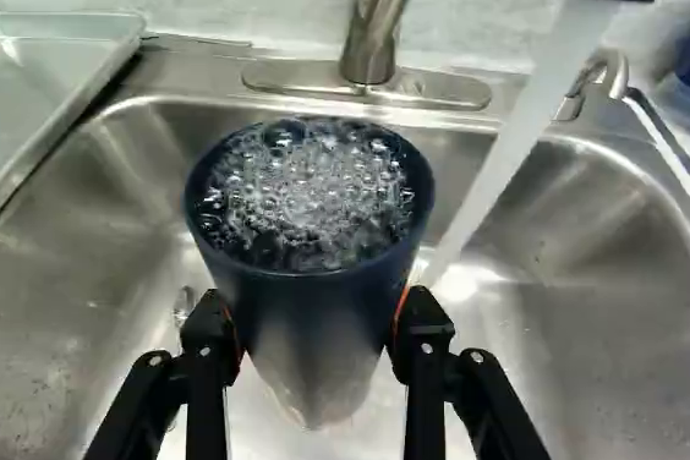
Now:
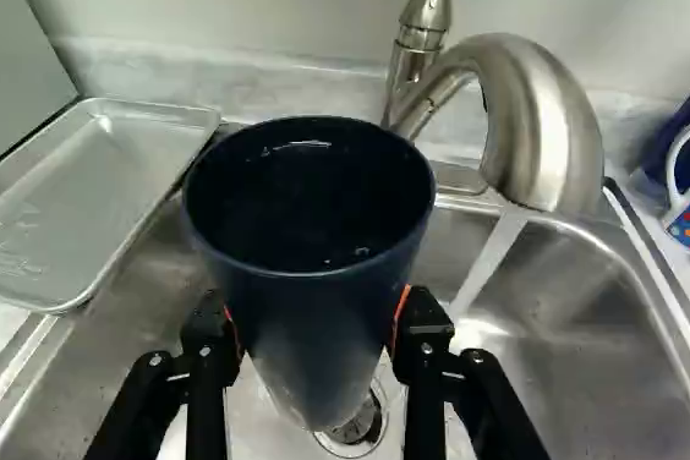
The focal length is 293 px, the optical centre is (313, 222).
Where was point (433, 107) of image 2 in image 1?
out of view
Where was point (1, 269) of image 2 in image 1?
out of view
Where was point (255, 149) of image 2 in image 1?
moved
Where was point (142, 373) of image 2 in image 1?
on the gripper
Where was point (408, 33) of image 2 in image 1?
out of view
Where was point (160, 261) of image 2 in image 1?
[77, 211]
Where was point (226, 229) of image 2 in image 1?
moved
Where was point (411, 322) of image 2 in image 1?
on the gripper
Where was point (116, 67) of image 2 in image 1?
out of view
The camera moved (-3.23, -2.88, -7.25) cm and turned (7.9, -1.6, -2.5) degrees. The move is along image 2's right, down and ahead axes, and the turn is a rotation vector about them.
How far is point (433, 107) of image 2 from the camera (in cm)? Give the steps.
Same point in image 1: out of view, so can't triangulate
Depth: about 25.4 cm
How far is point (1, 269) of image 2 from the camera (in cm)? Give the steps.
Same point in image 1: out of view, so can't triangulate
Depth: about 29.0 cm
